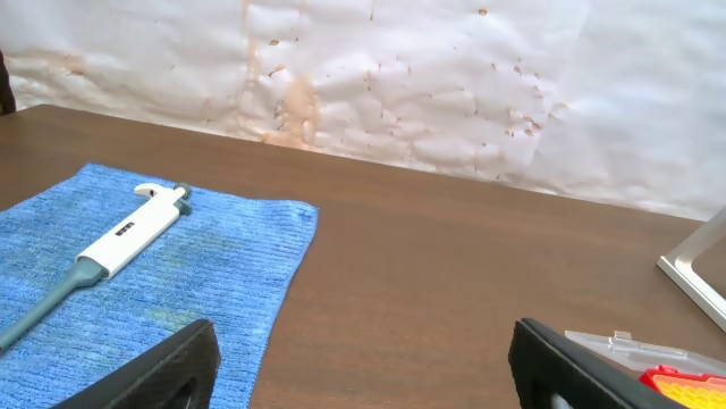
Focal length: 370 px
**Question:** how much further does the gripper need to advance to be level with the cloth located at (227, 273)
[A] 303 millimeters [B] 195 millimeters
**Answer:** [B]

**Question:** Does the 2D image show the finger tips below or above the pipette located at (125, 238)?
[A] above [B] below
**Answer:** [B]

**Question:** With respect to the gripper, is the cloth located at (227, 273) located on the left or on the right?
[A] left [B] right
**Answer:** [A]

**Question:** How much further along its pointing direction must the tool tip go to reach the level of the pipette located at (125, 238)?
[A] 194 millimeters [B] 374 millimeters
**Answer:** [A]

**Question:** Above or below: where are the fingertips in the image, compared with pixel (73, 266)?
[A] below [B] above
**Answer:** [A]

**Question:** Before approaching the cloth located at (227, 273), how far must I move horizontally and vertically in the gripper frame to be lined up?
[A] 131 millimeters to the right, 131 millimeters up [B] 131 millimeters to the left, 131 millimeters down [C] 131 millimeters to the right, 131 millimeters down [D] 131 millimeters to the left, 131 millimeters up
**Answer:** [B]

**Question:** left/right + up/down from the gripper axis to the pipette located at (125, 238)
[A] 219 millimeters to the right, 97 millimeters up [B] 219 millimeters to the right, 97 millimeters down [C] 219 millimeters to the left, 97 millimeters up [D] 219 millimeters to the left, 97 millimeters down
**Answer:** [D]

